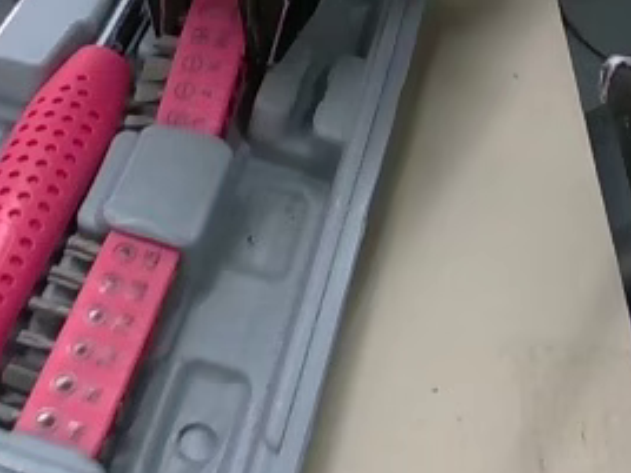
measured depth of the spot at x=462, y=135	249 millimeters
distance from camera to the spot at x=95, y=118	205 millimeters
the spot at x=100, y=177 camera distance	200 millimeters
the spot at x=177, y=281 depth value	194 millimeters
distance camera to the spot at x=215, y=354	190 millimeters
depth to the spot at x=304, y=222	207 millimeters
